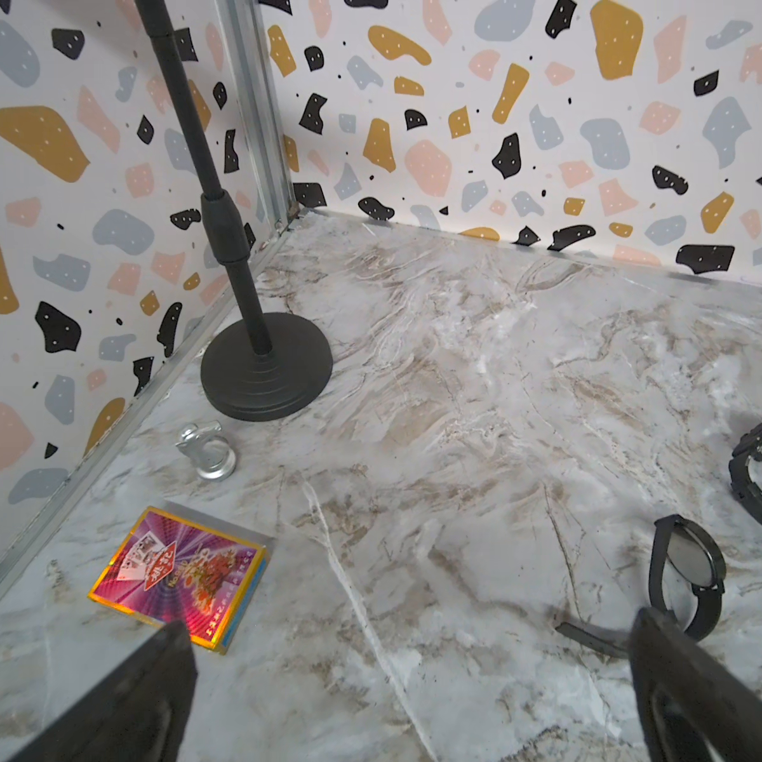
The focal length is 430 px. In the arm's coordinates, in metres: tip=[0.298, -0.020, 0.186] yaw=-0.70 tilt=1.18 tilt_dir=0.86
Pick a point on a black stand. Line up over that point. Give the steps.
Black stand: at (265, 376)
Spot straight below the gripper: (394, 726)
Gap right in the picture ≈ -0.110 m
Gap up in the picture ≈ 0.222 m
Picture right, in the arm's axes = (cos(yaw), sin(yaw)) = (cos(-0.70), sin(-0.70)) = (0.765, -0.644)
Picture up, in the arm's axes = (-sin(yaw), cos(yaw)) = (0.644, 0.765)
Move = gap right × picture right + gap up × picture up = -0.110 × (0.765, -0.644) + 0.222 × (0.644, 0.765) = (0.059, 0.241) m
Target = tip + move = (0.298, -0.020) + (0.059, 0.241) = (0.357, 0.221) m
Length of the move = √(0.059² + 0.241²) = 0.248 m
Lined up before moving (within 0.02 m)? 0.248 ≥ 0.02, so no
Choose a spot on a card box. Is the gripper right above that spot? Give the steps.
Card box: at (183, 580)
Spot straight below the gripper: (394, 726)
Gap right in the picture ≈ -0.131 m
Gap up in the picture ≈ 0.069 m
Picture right, in the arm's axes = (cos(yaw), sin(yaw)) = (cos(-0.70), sin(-0.70)) = (0.765, -0.644)
Picture up, in the arm's axes = (-sin(yaw), cos(yaw)) = (0.644, 0.765)
Move = gap right × picture right + gap up × picture up = -0.131 × (0.765, -0.644) + 0.069 × (0.644, 0.765) = (-0.056, 0.137) m
Target = tip + move = (0.298, -0.020) + (-0.056, 0.137) = (0.242, 0.117) m
Length of the move = √((-0.056)² + 0.137²) = 0.148 m
Lined up (within 0.02 m)? 0.148 ≥ 0.02, so no
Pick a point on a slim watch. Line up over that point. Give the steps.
Slim watch: at (688, 573)
Spot straight below the gripper: (394, 726)
Gap right in the picture ≈ 0.185 m
Gap up in the picture ≈ 0.071 m
Picture right, in the arm's axes = (cos(yaw), sin(yaw)) = (cos(-0.70), sin(-0.70)) = (0.765, -0.644)
Picture up, in the arm's axes = (-sin(yaw), cos(yaw)) = (0.644, 0.765)
Move = gap right × picture right + gap up × picture up = 0.185 × (0.765, -0.644) + 0.071 × (0.644, 0.765) = (0.187, -0.065) m
Target = tip + move = (0.298, -0.020) + (0.187, -0.065) = (0.485, -0.085) m
Length of the move = √(0.187² + (-0.065)²) = 0.198 m
Lined up before moving (within 0.02 m)? 0.198 ≥ 0.02, so no
